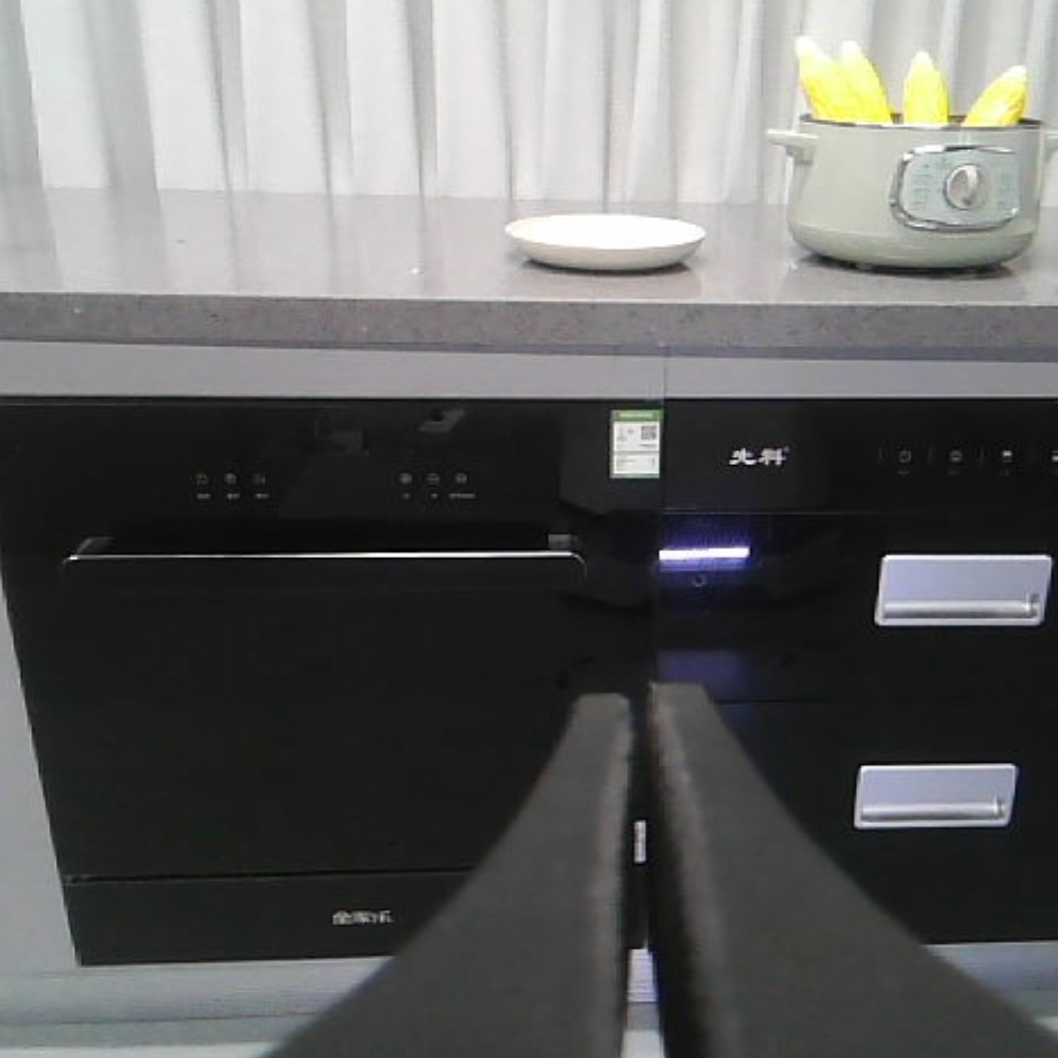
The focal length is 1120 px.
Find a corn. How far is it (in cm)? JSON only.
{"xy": [1000, 105], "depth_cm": 111.5}
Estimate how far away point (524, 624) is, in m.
1.052
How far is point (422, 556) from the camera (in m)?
1.004
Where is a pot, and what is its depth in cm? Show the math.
Pixel: (882, 195)
Edges: (790, 190), (1039, 195)
Apparent size = sqrt((1039 - 790)^2 + (195 - 190)^2) = 249 px
True size: about 24.7 cm
Depth = focal length * true size / apparent size = 1120 * 24.7 / 249 = 111.1 cm
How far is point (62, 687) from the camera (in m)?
1.039
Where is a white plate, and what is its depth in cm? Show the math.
Pixel: (581, 241)
Edges: (515, 242), (701, 242)
Apparent size = 701 - 515 = 186 px
True size: about 18.1 cm
Depth = focal length * true size / apparent size = 1120 * 18.1 / 186 = 109.0 cm
